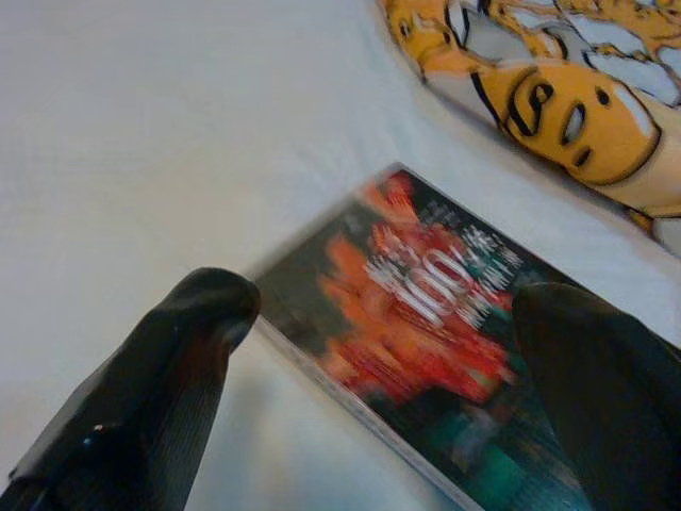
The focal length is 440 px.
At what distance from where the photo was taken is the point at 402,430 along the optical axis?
16.7 centimetres

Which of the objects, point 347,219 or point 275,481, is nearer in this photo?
point 275,481

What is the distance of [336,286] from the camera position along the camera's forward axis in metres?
0.200

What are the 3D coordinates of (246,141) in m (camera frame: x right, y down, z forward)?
(-0.058, -0.069, 0.259)

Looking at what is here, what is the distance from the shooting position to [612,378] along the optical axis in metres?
0.067

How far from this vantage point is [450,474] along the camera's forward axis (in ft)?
0.524

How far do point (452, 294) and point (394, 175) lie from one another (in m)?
0.090

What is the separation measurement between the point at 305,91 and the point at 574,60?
0.887 ft

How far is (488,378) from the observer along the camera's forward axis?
0.185 m

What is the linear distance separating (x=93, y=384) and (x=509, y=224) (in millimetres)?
246

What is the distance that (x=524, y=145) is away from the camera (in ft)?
1.051

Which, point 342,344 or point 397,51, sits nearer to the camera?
point 342,344

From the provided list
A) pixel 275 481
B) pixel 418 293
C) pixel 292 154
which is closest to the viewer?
pixel 275 481

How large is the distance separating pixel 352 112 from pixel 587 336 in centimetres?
25.8

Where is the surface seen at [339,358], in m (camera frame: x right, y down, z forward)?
(-0.001, 0.042, 0.179)

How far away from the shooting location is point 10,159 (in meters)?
0.211

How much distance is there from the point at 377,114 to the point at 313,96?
0.153 feet

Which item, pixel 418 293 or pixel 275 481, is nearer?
pixel 275 481

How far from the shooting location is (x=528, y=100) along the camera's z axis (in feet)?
0.993

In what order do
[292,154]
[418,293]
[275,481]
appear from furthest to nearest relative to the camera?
[292,154], [418,293], [275,481]

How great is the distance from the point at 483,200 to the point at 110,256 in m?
0.210

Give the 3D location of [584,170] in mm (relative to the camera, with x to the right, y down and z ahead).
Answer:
(170, -60, 302)

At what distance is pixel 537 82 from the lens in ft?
0.972
